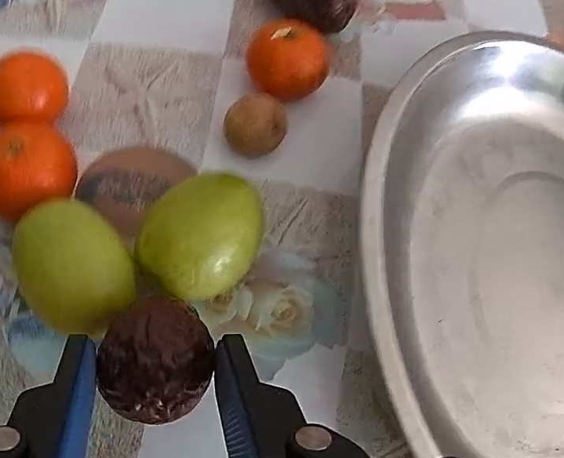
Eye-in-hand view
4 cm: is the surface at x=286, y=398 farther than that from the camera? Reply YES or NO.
YES

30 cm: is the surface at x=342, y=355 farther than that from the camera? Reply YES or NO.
NO

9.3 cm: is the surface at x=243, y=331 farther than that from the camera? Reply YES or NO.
YES

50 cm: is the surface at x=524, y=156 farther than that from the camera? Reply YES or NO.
NO

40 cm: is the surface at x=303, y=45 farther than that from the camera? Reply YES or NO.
NO

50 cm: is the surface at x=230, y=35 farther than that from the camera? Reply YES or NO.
NO

